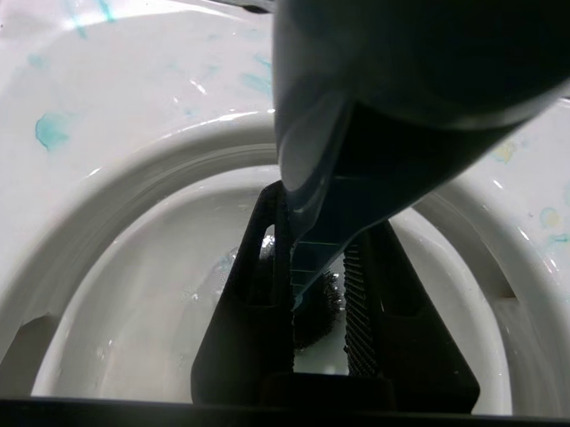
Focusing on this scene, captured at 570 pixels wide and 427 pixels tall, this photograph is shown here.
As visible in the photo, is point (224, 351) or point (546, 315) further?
point (546, 315)

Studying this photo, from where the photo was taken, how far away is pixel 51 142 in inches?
7.03

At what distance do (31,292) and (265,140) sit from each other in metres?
0.140

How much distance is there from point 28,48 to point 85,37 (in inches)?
1.14

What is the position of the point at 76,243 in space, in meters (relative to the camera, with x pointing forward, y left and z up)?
(0.194, 0.108, -0.015)

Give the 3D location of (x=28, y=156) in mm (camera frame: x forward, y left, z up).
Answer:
(177, 122, 27)

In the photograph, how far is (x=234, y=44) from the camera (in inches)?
7.43

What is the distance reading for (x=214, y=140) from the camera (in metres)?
0.192

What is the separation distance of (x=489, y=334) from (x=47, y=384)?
0.273 meters

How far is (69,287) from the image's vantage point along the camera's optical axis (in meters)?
0.214

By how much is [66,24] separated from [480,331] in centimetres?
29.6

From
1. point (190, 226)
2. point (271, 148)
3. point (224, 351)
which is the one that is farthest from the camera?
point (190, 226)

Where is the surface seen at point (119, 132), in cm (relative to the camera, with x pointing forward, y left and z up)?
(18.0, 7.9, 3.9)

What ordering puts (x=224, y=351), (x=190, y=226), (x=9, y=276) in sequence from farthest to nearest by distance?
(x=190, y=226), (x=9, y=276), (x=224, y=351)

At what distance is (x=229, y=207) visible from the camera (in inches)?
10.40

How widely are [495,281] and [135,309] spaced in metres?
0.238

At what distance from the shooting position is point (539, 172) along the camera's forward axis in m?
0.184

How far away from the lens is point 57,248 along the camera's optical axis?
0.183 m

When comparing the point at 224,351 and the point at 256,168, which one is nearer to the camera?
the point at 224,351

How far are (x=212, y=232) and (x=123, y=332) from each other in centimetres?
9.5

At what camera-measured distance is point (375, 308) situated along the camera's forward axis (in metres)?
0.081

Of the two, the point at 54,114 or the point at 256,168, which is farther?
the point at 256,168

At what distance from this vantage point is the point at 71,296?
0.724 feet
